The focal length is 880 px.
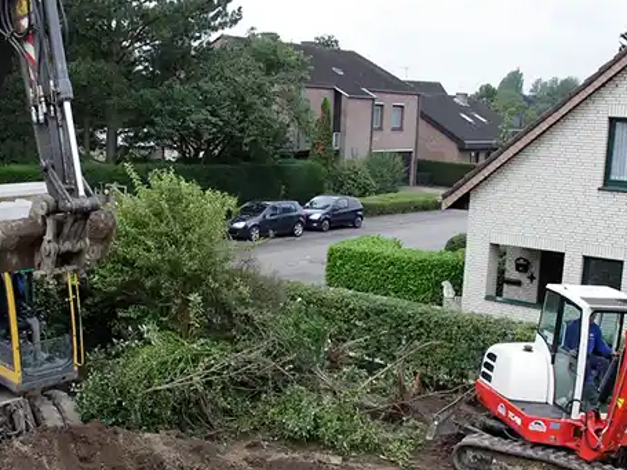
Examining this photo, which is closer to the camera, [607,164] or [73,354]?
[73,354]

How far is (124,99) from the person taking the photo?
34.7 m

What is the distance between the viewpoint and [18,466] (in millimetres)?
10195

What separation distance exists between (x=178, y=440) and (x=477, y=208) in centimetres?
931

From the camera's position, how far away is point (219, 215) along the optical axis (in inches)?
576

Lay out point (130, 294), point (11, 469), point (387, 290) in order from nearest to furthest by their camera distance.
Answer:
1. point (11, 469)
2. point (130, 294)
3. point (387, 290)

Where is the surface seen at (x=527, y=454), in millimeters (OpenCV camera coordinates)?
(2722, 2824, 11593)

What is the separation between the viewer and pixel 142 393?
12047 mm

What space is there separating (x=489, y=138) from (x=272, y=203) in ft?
109

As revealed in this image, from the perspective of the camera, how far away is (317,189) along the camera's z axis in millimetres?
46549

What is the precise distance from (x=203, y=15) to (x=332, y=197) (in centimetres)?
990

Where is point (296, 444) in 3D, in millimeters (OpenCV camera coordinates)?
(-243, 3067, 12796)

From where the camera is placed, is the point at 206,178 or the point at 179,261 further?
the point at 206,178

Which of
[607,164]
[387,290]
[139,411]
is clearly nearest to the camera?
[139,411]

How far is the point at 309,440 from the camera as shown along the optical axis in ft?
42.3

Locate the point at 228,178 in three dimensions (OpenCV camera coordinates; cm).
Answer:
(-398, -262, 4074)

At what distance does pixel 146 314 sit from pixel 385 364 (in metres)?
4.35

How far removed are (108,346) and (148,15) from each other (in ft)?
74.9

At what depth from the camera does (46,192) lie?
1028cm

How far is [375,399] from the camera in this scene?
1432 cm

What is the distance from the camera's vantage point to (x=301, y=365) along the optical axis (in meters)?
14.3

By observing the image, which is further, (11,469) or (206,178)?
(206,178)

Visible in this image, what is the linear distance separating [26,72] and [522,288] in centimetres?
1246
